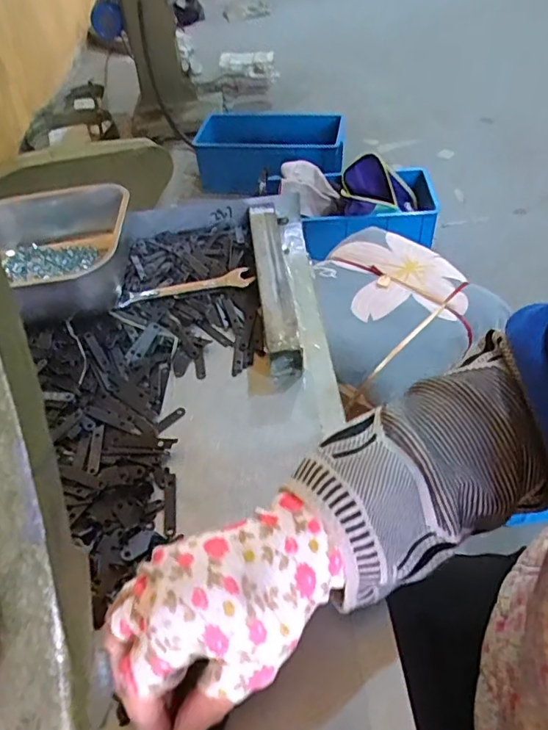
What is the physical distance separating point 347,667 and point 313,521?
10.3cm

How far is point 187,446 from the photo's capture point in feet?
1.413

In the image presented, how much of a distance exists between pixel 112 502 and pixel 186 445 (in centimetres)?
6.9

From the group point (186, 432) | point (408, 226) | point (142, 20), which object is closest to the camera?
point (186, 432)

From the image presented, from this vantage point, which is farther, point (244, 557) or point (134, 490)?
point (134, 490)

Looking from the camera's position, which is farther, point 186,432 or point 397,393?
point 397,393

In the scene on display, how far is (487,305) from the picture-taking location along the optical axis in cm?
93.6

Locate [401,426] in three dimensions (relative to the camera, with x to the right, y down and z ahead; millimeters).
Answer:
(76, 37, 332)

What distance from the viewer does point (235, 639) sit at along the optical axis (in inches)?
10.12

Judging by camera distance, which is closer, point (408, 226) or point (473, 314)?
point (473, 314)

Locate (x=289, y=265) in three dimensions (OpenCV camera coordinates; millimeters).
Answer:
(16, -103, 575)

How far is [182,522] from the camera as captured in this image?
39.0 centimetres

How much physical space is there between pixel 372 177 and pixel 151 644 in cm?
185.3

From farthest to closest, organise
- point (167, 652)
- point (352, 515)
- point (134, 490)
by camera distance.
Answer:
point (134, 490) → point (352, 515) → point (167, 652)

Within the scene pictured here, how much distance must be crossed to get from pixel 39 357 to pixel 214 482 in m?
0.219

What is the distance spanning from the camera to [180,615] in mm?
252

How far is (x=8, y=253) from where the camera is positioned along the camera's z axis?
24.25 inches

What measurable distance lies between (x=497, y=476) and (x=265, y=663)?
0.164 meters

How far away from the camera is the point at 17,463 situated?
0.114 meters

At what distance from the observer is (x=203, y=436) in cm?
43.7

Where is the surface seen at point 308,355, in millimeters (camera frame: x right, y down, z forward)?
(31, -9, 494)

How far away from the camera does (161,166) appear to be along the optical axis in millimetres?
1630

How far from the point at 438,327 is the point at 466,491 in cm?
59.4
